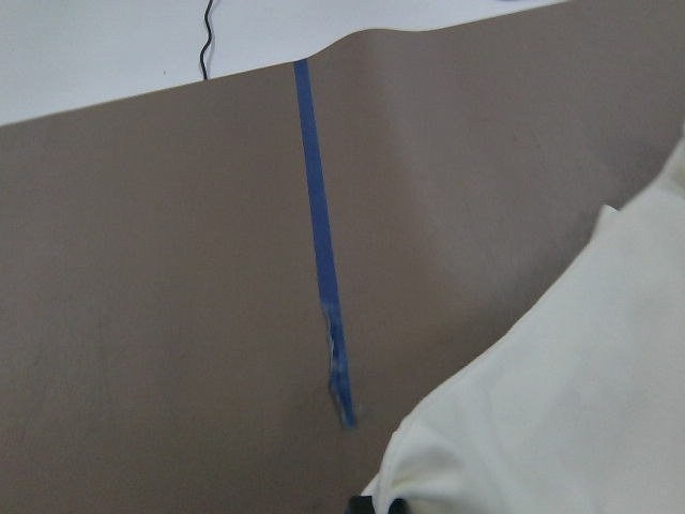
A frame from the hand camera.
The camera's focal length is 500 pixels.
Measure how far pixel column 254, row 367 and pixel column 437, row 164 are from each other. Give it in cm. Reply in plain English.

15.7 centimetres

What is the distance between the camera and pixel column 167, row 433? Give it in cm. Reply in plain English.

The camera is 23.6 centimetres from pixel column 167, row 433.

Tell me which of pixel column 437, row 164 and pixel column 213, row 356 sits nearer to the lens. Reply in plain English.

The nearer one is pixel column 213, row 356.

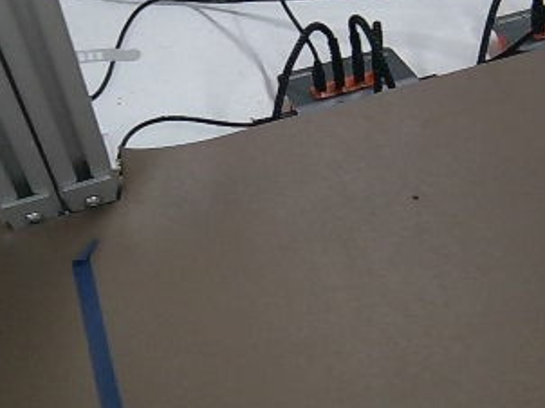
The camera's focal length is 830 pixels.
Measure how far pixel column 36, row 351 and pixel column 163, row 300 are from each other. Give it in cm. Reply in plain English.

6.8 centimetres

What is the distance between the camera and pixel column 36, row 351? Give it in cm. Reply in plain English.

The camera is 41.6 centimetres from pixel column 36, row 351.

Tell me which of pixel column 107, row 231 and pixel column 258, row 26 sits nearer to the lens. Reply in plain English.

The nearer one is pixel column 107, row 231.

